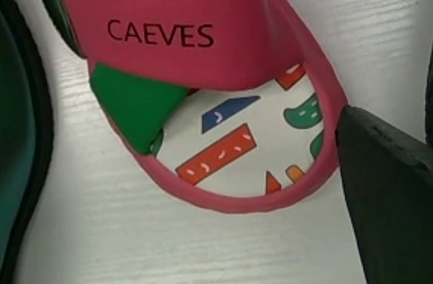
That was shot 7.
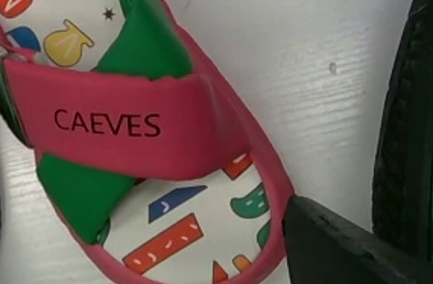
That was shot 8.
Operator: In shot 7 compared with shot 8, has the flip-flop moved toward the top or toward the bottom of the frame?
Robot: Toward the top.
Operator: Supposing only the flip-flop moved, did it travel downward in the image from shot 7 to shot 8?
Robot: Yes.
